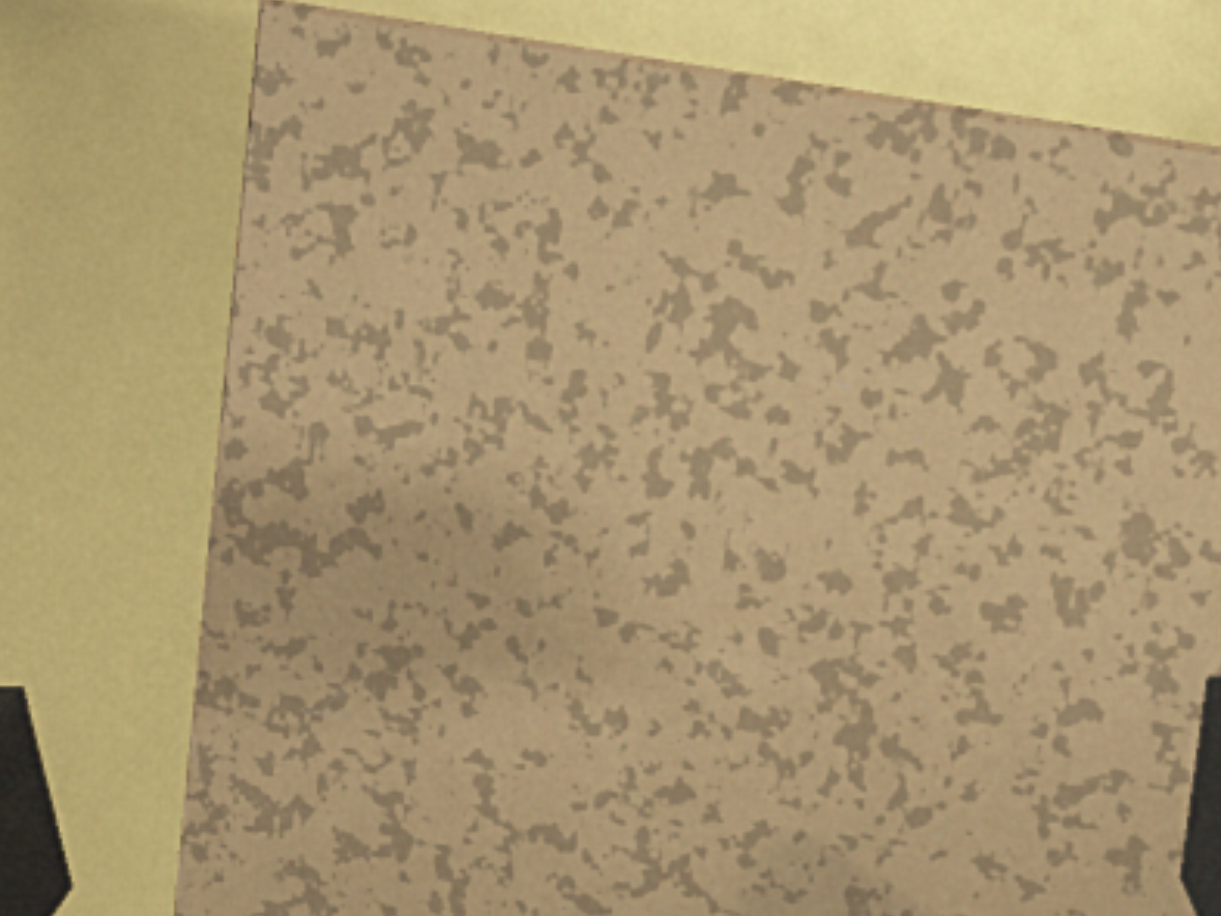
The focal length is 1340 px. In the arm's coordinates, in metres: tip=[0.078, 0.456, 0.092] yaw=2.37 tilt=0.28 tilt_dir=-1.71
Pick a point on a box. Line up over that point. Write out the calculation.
Box: at (747, 538)
Going straight down, the gripper lands at: (716, 643)
Offset right in the picture ≈ 0.003 m
Offset up in the picture ≈ 0.011 m
Picture right, in the arm's axes = (cos(yaw), sin(yaw)) = (cos(2.37), sin(2.37)) = (-0.717, 0.697)
Picture up, in the arm's axes = (-sin(yaw), cos(yaw)) = (-0.697, -0.717)
Move = offset right · picture right + offset up · picture up = 0.003 · (-0.717, 0.697) + 0.011 · (-0.697, -0.717) = (-0.010, -0.006) m
Goal = tip + move = (0.078, 0.456) + (-0.010, -0.006) = (0.068, 0.450) m
Length of the move = √((-0.010)² + (-0.006)²) = 0.012 m
Lined up to begin with (within 0.02 m)? 0.012 < 0.02, so yes
